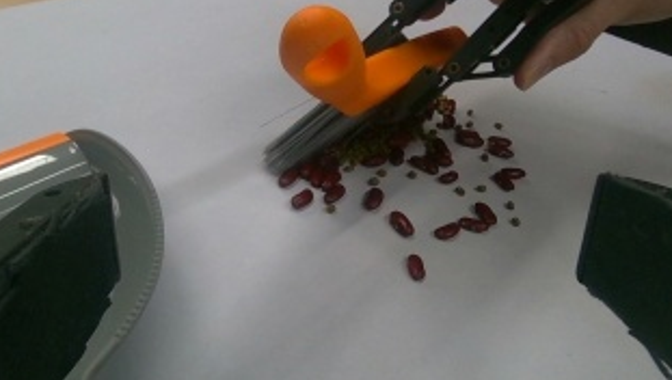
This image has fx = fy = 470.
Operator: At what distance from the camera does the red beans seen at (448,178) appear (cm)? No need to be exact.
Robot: Around 28 cm
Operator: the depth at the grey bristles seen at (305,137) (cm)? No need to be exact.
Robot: Around 25 cm
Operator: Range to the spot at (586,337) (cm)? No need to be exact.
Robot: Around 22 cm
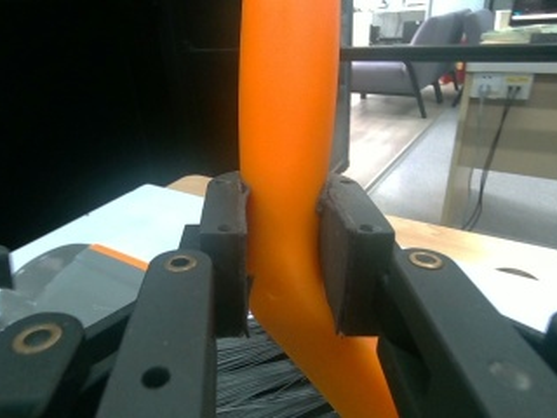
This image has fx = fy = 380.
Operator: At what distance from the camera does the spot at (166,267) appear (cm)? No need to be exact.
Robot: Around 7 cm
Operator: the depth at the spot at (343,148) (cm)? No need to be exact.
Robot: Around 214 cm
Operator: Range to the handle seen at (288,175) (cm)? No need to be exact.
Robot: Around 9 cm
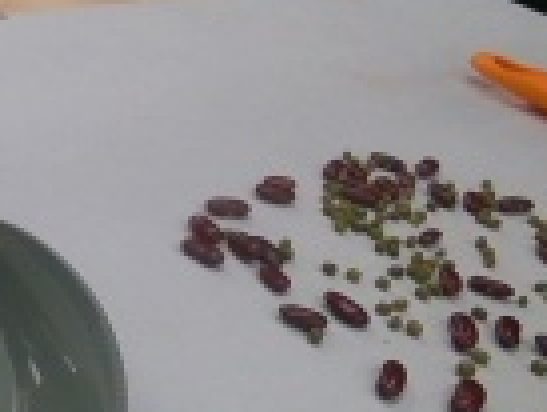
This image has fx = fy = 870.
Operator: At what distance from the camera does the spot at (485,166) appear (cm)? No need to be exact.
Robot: Around 43 cm
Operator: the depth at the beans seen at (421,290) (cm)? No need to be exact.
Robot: Around 32 cm
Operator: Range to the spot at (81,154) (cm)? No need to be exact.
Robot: Around 34 cm
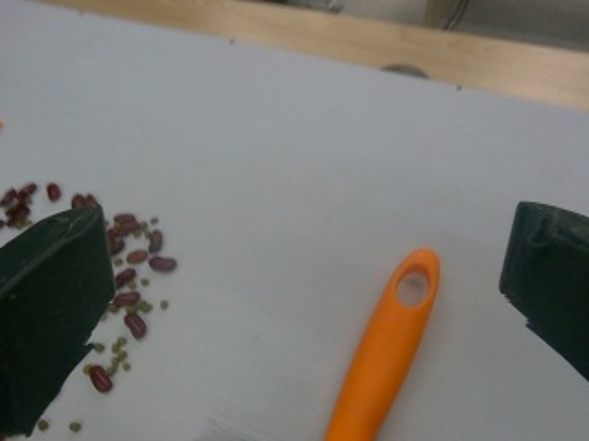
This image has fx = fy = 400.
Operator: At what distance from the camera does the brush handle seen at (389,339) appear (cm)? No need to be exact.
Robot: Around 19 cm
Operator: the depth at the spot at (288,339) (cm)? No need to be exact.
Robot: Around 21 cm
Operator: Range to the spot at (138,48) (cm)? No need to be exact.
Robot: Around 38 cm
